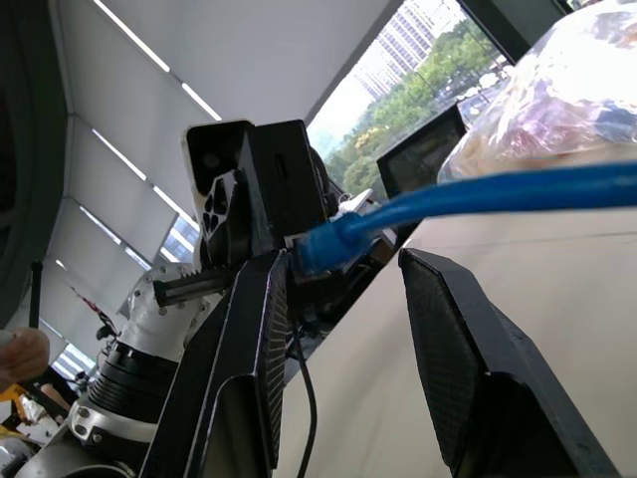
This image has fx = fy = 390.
The point at column 516, row 150 sits deeper in the scene than the point at column 186, row 370, by thirty-five centimetres.
The nearer to the camera, of the point at column 272, row 293 and the point at column 46, row 446, is the point at column 272, row 293.
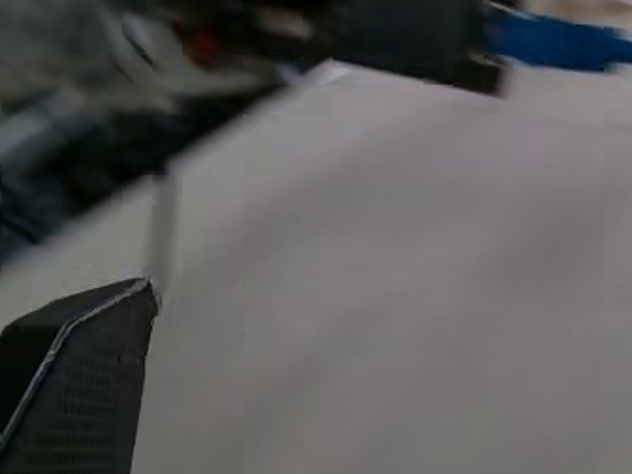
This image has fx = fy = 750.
The nearer to the camera, of the point at column 44, row 401 and the point at column 117, row 294, is the point at column 44, row 401.
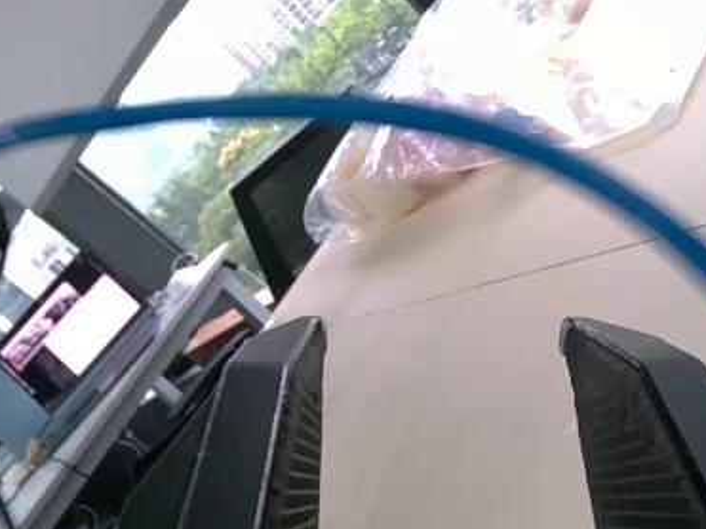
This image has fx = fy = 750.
The nearer to the camera, of the point at column 490, row 181 and the point at column 577, row 117, is the point at column 577, row 117.
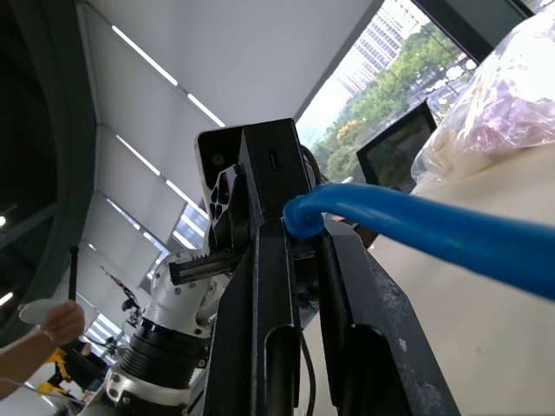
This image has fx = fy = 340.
The nearer to the camera, of the point at column 440, row 141 and the point at column 319, row 190, is the point at column 319, row 190.
